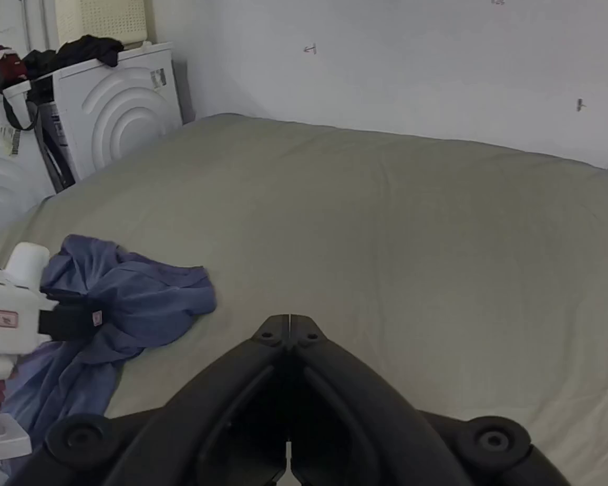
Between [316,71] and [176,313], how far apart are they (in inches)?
37.61

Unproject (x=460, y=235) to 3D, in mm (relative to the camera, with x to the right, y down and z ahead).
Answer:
(269, -5, 473)

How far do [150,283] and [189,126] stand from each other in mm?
851

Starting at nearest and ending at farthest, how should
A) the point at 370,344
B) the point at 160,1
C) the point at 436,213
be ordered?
1. the point at 370,344
2. the point at 436,213
3. the point at 160,1

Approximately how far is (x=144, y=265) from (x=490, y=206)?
0.635 metres

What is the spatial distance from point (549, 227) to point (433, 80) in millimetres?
623

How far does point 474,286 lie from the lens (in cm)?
38.6

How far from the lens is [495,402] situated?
0.258m

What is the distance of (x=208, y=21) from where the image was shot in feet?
3.177

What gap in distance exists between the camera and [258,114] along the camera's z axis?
3.807 feet

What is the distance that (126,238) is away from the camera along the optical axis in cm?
50.7

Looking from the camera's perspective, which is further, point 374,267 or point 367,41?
point 367,41

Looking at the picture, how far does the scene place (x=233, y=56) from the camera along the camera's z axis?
1.036 m

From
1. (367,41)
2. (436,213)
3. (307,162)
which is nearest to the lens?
(436,213)

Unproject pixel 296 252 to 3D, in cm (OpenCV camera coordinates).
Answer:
(-1.2, 1.5, 46.9)

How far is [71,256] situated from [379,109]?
99.7 cm

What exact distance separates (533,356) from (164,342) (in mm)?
454

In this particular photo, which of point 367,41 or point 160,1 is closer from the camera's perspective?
point 367,41

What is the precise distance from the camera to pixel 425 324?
0.351 m

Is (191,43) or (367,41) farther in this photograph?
(191,43)

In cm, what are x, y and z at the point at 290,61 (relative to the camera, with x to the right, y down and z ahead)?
(-4.8, -67.2, 96.7)

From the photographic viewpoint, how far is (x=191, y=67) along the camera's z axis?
44.92 inches

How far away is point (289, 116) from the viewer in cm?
111.1
